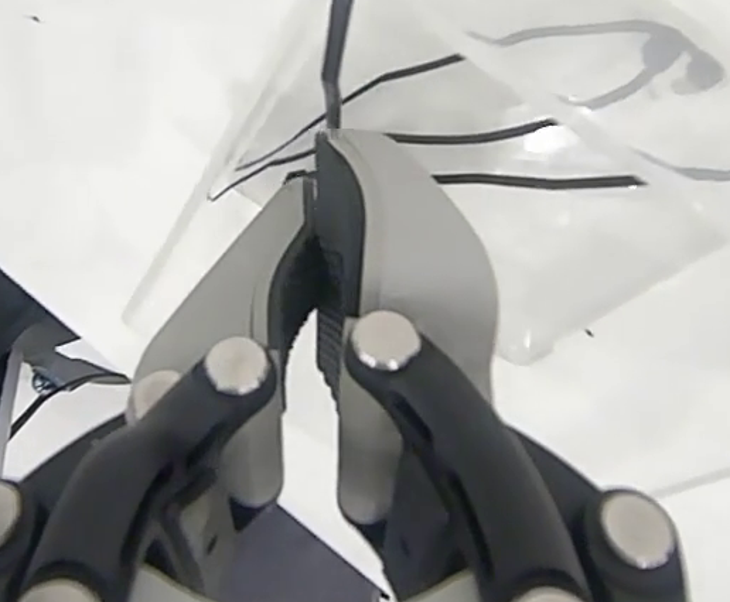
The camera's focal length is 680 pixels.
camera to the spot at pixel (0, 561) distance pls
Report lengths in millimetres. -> approximately 72 mm
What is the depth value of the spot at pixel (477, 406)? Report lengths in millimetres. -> approximately 86 mm
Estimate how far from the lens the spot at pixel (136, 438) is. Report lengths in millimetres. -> approximately 82 mm
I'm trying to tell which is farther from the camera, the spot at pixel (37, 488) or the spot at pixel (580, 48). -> the spot at pixel (580, 48)
